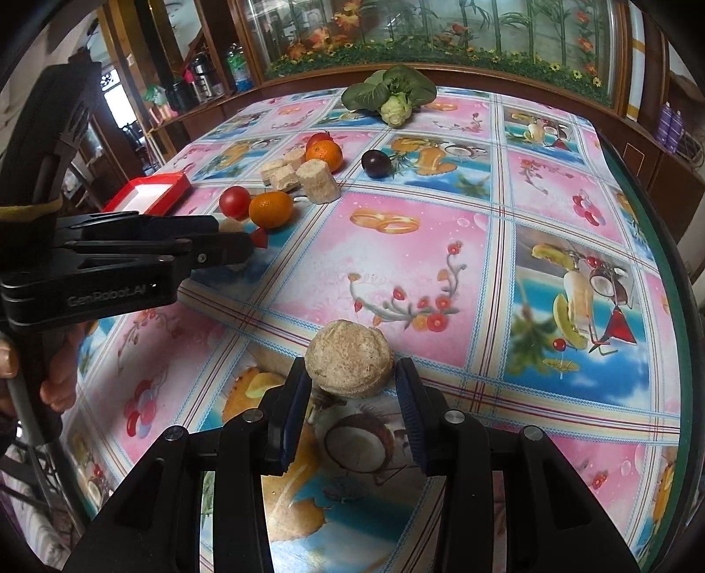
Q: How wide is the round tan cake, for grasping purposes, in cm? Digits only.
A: 3.5
